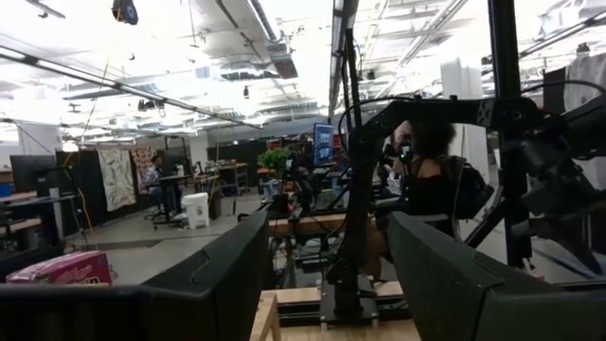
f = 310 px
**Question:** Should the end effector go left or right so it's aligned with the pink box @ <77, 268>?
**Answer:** Should be left.

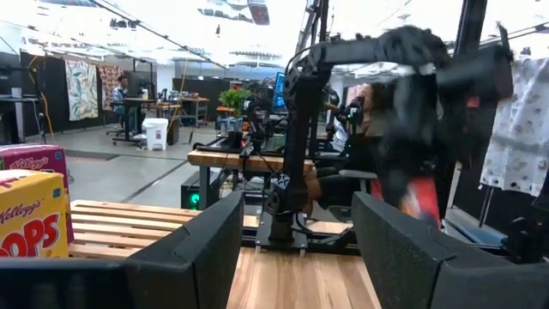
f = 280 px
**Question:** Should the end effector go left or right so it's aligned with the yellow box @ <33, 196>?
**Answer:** Should be left.

